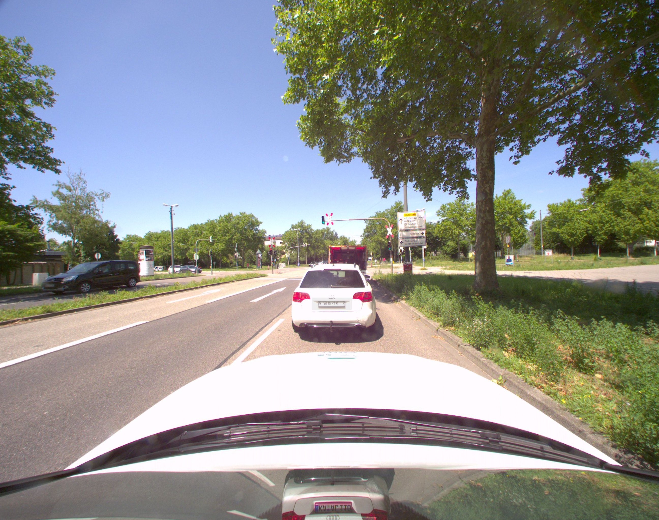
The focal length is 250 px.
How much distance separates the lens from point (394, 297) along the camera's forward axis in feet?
30.0

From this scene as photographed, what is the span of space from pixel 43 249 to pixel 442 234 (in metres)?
61.3

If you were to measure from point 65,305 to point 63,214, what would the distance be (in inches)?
1233

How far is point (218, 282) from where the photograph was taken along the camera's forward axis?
670 inches

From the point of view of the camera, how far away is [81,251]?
34.2 meters

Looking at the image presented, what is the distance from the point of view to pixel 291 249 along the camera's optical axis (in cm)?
7491

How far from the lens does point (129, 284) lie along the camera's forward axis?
636 inches

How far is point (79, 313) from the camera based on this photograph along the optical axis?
7806 millimetres

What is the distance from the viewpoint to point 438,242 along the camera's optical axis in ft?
201

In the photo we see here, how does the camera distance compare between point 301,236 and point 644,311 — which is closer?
point 644,311

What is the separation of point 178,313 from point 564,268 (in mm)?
26639

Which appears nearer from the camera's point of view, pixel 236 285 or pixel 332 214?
pixel 236 285

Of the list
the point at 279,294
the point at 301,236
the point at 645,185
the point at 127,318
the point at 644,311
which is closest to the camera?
the point at 644,311

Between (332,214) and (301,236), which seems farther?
(301,236)

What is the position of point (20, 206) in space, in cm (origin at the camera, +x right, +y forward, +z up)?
(-1663, 1307, 274)

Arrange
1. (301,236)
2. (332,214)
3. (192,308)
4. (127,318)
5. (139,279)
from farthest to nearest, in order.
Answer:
(301,236) > (332,214) > (139,279) > (192,308) > (127,318)

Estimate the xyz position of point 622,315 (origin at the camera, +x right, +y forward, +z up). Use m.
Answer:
(5.14, 4.40, -1.00)

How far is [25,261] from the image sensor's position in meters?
22.8

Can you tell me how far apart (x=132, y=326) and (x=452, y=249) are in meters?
62.6

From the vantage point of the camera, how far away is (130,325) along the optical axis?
604cm

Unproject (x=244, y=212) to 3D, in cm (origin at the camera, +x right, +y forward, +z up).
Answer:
(-2609, 7211, 1336)

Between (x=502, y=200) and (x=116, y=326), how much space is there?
57.6m

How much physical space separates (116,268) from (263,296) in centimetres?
1172
